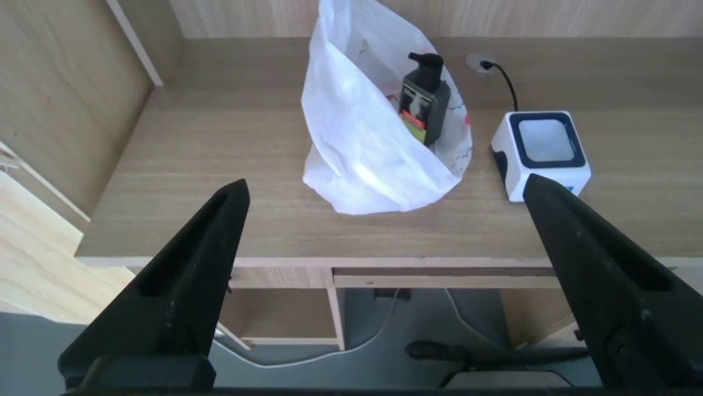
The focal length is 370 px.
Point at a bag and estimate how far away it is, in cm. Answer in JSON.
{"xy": [363, 143], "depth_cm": 41.5}
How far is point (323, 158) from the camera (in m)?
0.44
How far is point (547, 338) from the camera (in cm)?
85.1
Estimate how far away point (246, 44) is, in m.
0.67
